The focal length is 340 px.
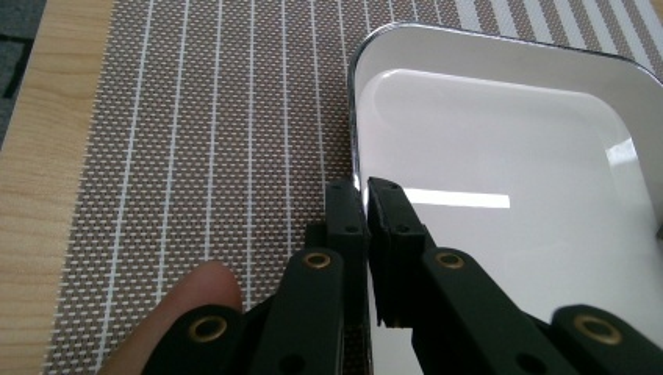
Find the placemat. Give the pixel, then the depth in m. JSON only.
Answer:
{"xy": [194, 141], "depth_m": 0.115}

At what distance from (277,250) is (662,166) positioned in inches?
6.29

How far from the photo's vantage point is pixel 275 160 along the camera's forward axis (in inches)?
4.72

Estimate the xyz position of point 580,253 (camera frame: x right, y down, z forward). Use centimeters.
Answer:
(8.9, 2.4, 11.9)

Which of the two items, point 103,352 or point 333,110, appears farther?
point 333,110

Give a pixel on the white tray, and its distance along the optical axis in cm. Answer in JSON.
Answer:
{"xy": [507, 157], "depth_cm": 12.7}

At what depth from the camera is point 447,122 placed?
124 mm

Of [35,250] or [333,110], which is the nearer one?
[35,250]

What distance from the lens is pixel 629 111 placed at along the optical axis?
6.01 inches

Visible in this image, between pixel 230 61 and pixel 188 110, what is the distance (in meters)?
0.025

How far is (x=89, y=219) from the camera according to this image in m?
0.099

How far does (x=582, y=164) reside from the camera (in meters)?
0.140

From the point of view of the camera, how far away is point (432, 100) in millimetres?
127

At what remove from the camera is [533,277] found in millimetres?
108

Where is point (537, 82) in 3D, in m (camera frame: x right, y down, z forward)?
(0.092, -0.047, 0.149)

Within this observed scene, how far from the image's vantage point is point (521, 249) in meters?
0.111

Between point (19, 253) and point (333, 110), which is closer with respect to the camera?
point (19, 253)

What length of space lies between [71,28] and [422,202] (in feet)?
0.432

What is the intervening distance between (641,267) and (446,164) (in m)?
0.087
